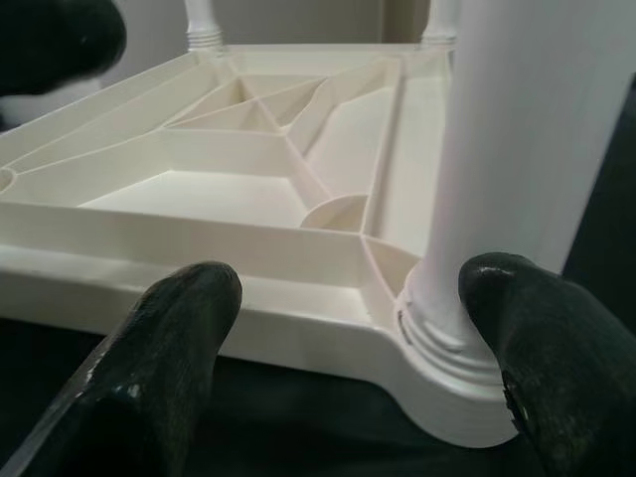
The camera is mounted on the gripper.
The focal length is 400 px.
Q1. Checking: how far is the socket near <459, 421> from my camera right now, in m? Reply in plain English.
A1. The socket near <459, 421> sits 0.107 m from the camera.

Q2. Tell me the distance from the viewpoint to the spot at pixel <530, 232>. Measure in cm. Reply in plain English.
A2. In camera coordinates, the spot at pixel <530, 232> has a depth of 8.9 cm.

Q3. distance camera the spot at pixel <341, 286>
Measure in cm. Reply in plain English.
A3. The estimated depth of the spot at pixel <341, 286> from the camera is 14.1 cm.

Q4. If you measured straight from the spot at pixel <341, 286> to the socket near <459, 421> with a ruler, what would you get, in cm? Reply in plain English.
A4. The actual distance between the spot at pixel <341, 286> and the socket near <459, 421> is close to 5.5 cm.

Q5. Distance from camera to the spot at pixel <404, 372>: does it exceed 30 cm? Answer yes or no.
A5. no

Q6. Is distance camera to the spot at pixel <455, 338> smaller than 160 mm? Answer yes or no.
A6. yes

